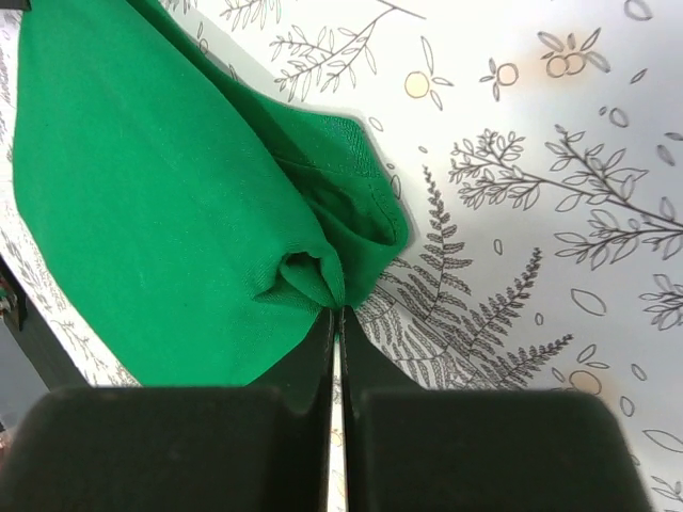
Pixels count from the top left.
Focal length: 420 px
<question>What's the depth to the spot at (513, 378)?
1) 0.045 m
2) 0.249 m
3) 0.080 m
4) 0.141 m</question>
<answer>4) 0.141 m</answer>
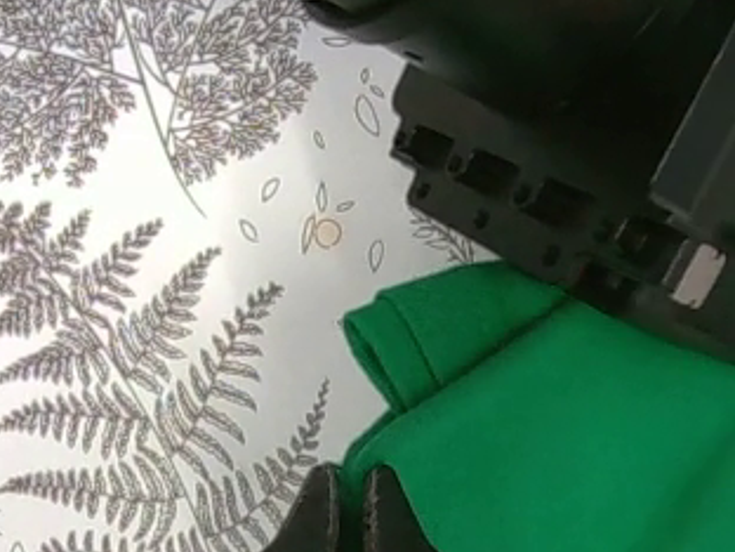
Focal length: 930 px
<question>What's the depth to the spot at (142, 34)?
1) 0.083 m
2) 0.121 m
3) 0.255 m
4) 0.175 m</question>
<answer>3) 0.255 m</answer>
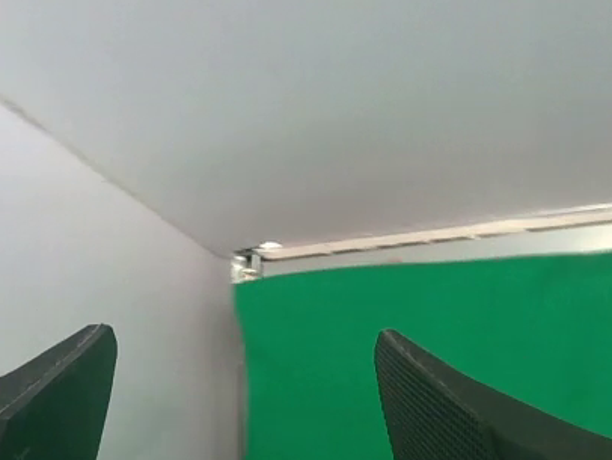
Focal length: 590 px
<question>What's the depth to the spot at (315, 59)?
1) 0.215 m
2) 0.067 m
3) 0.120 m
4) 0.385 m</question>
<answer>1) 0.215 m</answer>
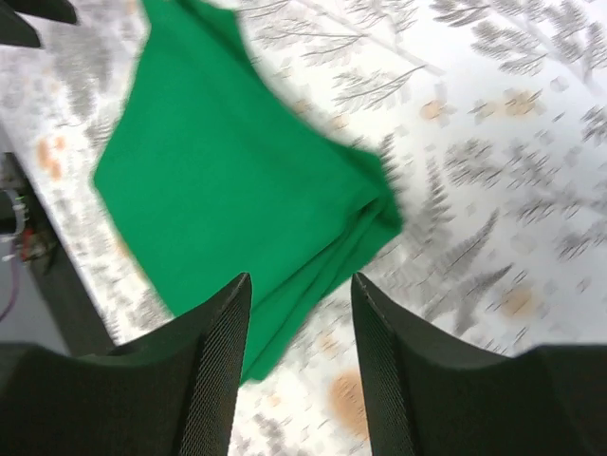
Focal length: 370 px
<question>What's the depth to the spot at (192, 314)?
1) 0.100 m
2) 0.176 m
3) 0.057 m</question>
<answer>1) 0.100 m</answer>
